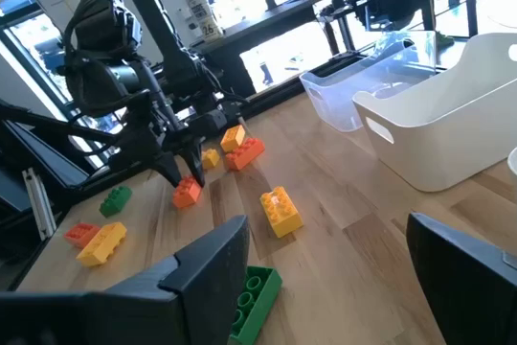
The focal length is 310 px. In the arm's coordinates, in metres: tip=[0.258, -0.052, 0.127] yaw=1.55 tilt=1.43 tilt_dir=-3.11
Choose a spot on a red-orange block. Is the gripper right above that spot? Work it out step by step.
Red-orange block: at (243, 154)
Spot straight below the gripper: below the picture
Offset right in the picture ≈ -0.159 m
Offset up in the picture ≈ 0.385 m
Picture right, in the arm's axes = (cos(yaw), sin(yaw)) = (cos(1.55), sin(1.55)) = (0.021, 1.000)
Picture up, in the arm's axes = (-sin(yaw), cos(yaw)) = (-1.000, 0.021)
Move = offset right × picture right + offset up × picture up = -0.159 × (0.021, 1.000) + 0.385 × (-1.000, 0.021) = (-0.388, -0.151) m
Goal = tip + move = (0.258, -0.052) + (-0.388, -0.151) = (-0.130, -0.203) m
Length of the move = √((-0.388)² + (-0.151)²) = 0.416 m
Lined up (within 0.02 m)? 0.416 ≥ 0.02, so no
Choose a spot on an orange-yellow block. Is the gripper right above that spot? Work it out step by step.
Orange-yellow block: at (92, 257)
Spot straight below the gripper: below the picture
Offset right in the picture ≈ -0.362 m
Offset up in the picture ≈ 0.223 m
Picture right, in the arm's axes = (cos(yaw), sin(yaw)) = (cos(1.55), sin(1.55)) = (0.021, 1.000)
Picture up, in the arm's axes = (-sin(yaw), cos(yaw)) = (-1.000, 0.021)
Move = offset right × picture right + offset up × picture up = -0.362 × (0.021, 1.000) + 0.223 × (-1.000, 0.021) = (-0.231, -0.357) m
Goal = tip + move = (0.258, -0.052) + (-0.231, -0.357) = (0.027, -0.409) m
Length of the move = √((-0.231)² + (-0.357)²) = 0.425 m
Lined up (within 0.02 m)? 0.425 ≥ 0.02, so no
